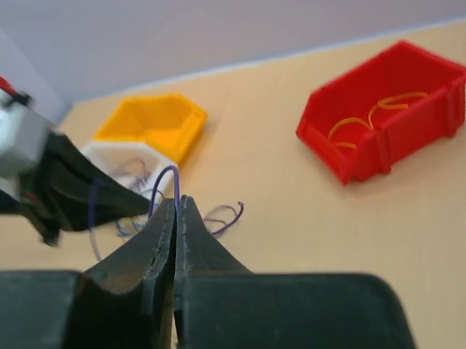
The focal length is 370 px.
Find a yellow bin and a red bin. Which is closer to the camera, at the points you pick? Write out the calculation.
Yellow bin: at (167, 123), depth ~ 68.4 cm
Red bin: at (415, 81), depth ~ 47.7 cm
Comparison: 47.7 < 68.4
Closer to the camera: red bin
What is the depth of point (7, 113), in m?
0.25
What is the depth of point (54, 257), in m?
0.61
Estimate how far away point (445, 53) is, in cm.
52.9
